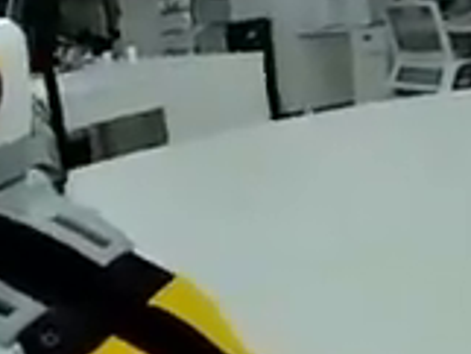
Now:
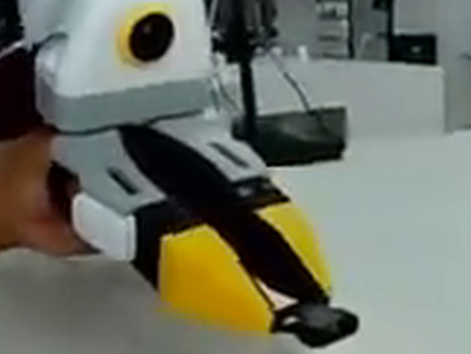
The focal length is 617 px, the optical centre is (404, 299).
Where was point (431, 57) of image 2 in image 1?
[267, 40]
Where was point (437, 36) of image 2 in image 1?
[271, 19]
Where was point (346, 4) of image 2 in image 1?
out of view
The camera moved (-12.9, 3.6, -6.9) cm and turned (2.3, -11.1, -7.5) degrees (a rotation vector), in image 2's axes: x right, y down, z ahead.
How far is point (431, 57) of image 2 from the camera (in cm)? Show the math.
Match in image 1: (267, 40)
Lens distortion: too large to triangulate
Depth: about 472.9 cm
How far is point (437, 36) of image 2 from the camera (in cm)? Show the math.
Match in image 1: (271, 19)
Lens distortion: too large to triangulate
Depth: about 457.9 cm
